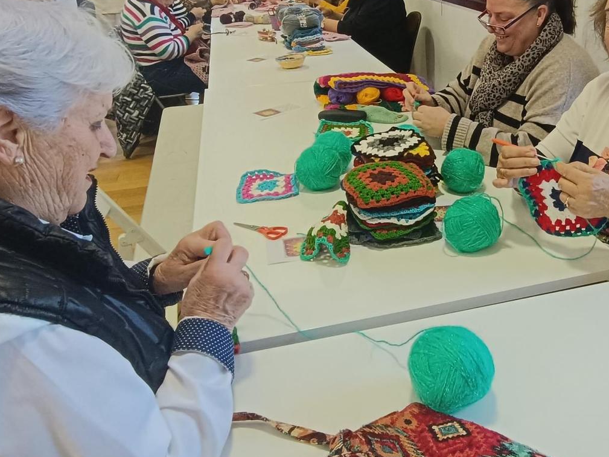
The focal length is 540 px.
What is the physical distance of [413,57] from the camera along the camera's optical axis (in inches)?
163

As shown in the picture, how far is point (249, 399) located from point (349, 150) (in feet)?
2.78

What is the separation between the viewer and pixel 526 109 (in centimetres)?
169

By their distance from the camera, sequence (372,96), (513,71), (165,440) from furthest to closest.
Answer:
(372,96) → (513,71) → (165,440)

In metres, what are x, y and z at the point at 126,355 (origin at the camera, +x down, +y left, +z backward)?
(0.16, 0.22, -0.79)

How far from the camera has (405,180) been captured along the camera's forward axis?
1.23 meters

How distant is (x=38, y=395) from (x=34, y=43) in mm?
421

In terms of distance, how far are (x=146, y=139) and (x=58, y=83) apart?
135 inches

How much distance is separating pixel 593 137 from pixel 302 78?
1.58 meters

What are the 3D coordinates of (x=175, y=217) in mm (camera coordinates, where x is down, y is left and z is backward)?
(-53, 460, -2212)

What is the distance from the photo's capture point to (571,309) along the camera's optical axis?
3.11ft

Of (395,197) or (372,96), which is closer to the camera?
(395,197)

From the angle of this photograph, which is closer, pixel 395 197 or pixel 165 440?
pixel 165 440

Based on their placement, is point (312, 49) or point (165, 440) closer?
point (165, 440)

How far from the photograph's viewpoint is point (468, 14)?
314 centimetres

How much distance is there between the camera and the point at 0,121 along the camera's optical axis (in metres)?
0.74

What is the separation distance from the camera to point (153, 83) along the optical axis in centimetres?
388

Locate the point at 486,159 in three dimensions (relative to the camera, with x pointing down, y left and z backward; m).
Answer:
(-0.22, -0.58, -1.64)

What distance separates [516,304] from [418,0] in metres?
3.60

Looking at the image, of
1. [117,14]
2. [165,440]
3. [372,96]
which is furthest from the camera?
[117,14]

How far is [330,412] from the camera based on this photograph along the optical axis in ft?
2.74

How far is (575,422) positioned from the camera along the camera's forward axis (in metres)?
0.75

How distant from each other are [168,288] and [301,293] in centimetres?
25
